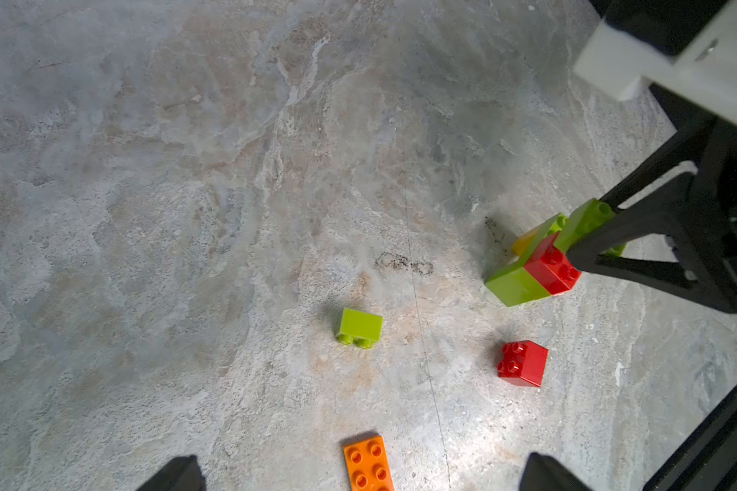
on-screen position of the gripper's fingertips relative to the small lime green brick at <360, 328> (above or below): below
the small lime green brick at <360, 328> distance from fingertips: 17 cm
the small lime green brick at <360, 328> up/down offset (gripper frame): down: 6 cm
